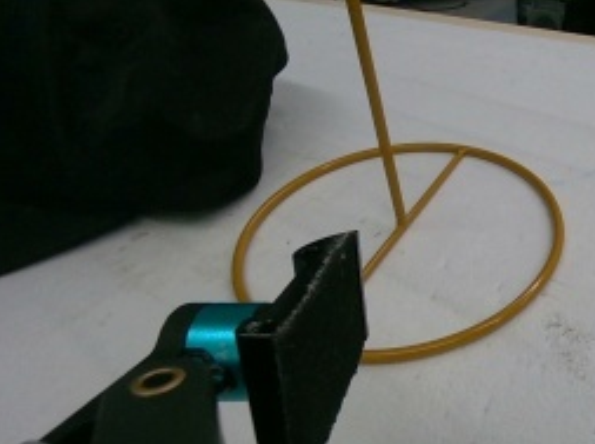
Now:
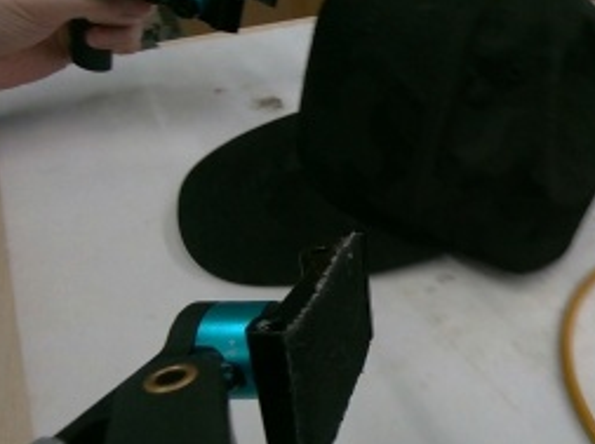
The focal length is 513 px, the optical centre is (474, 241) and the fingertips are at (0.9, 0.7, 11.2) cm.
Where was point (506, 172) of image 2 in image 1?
[140, 122]
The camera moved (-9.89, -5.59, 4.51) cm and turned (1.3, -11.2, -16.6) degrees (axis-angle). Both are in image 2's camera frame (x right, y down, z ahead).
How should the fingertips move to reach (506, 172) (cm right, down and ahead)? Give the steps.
In image 1: (140, 122)
Lens distortion: small
Without the rotation = (140, 122) rotated by (-1.3, 11.2, 16.6) degrees = (308, 76)
Disparity in x = 308 - 506 = -198 px
Pixels from centre = 308 - 474 = -166 px
Depth = (focal length * move right - pixels from centre * move ahead) / disparity = (513 * (-9.89) - (-166) * 4.51) / (-198) = (-5073.57 - (-748.66)) / (-198) = -4324.91 / (-198) = 21.8 cm
Right of the camera = (x - centre x) * depth / focal length = (506 - 474) * 21.8 / 513 = 1.4 cm
Down from the camera = (y - centre y) * depth / focal length = (172 - 241) * 21.8 / 513 = -2.9 cm
From the fingertips = (right, down, depth) - fingertips = (1.4, -2.9, 21.8) - (0.9, 0.7, 11.2) = (0.5, -3.6, 10.6) cm
Would closing now pinch that exact spot? no
